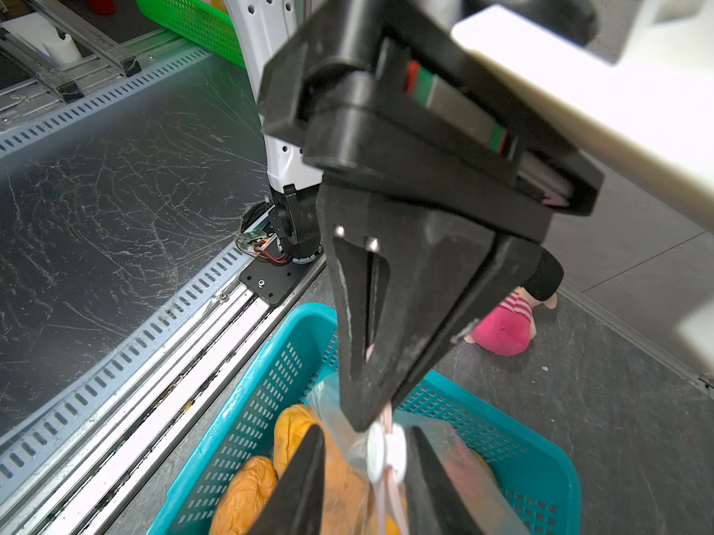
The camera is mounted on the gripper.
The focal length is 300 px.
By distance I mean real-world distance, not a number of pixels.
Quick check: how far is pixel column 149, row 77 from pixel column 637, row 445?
Roughly 102 centimetres.

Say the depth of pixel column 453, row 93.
Roughly 6 centimetres.

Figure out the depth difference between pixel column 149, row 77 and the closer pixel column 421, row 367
Roughly 50 centimetres.

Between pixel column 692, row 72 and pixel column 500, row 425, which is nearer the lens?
Pixel column 692, row 72.

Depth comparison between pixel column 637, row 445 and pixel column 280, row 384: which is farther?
Pixel column 637, row 445.

